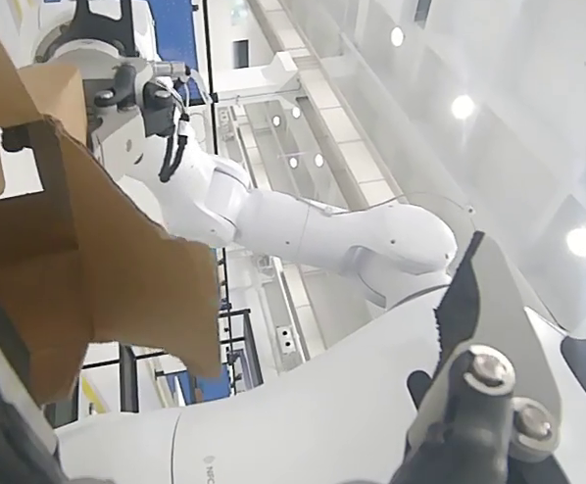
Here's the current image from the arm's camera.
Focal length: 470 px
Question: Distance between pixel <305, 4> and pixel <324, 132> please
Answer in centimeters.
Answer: 202.0 cm or so.

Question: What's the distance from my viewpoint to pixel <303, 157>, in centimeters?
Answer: Looks like 679.5 cm.

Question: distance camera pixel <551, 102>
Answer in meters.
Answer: Maybe 4.319 m.

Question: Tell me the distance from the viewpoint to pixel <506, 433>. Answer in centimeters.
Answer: About 7.8 cm from the camera.

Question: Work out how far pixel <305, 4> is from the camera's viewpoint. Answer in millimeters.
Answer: Estimated at 6859 mm.

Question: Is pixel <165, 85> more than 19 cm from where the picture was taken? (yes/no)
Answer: Yes

